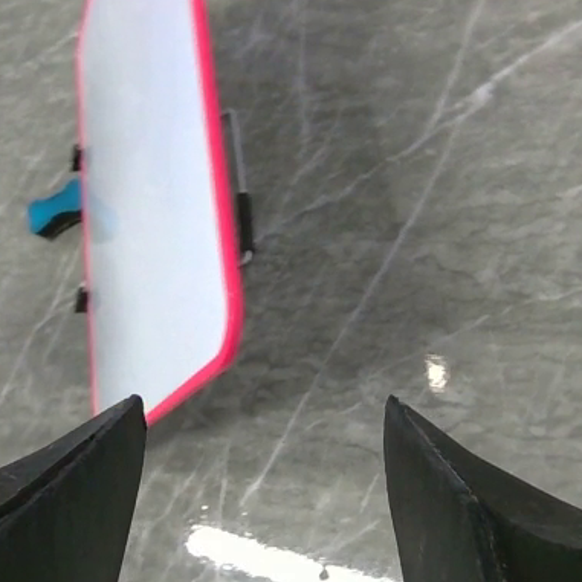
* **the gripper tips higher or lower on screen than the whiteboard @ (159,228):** lower
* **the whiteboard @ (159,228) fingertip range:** 213 mm
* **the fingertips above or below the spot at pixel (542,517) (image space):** above
